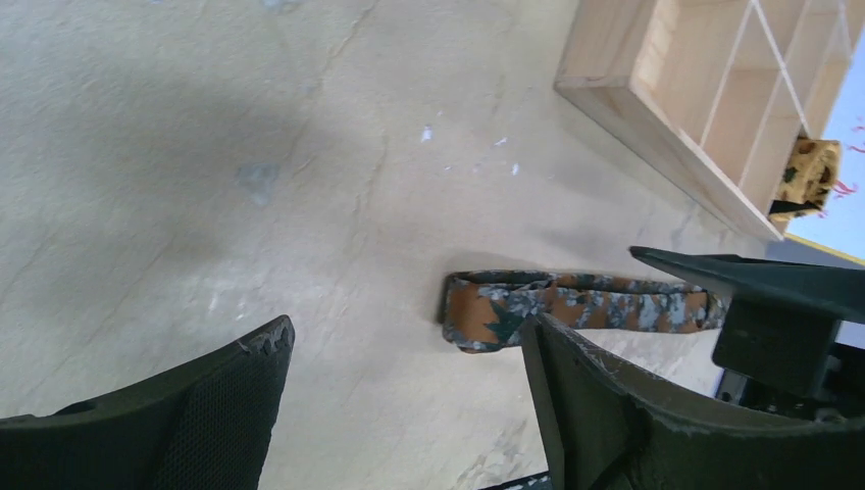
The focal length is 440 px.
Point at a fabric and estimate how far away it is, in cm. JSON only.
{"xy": [809, 179], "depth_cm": 46.6}
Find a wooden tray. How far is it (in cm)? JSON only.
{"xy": [707, 77], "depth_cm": 30.7}
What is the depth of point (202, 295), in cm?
17.1
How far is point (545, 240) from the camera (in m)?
0.304
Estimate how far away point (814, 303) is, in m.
0.183
